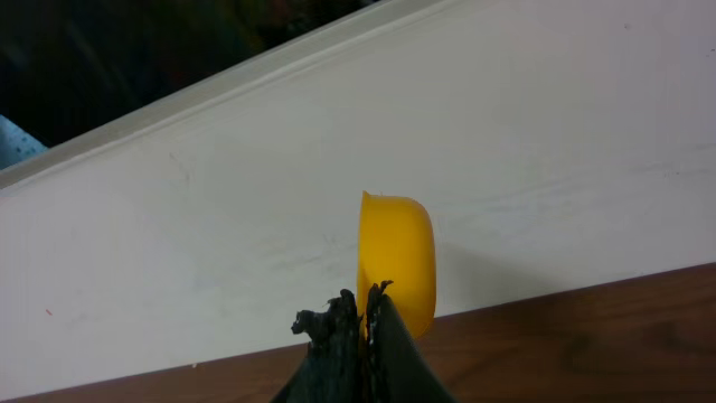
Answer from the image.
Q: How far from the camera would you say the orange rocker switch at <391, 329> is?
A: orange rocker switch not visible
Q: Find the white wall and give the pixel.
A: <559, 133>
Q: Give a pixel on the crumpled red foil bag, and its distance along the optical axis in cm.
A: not in view
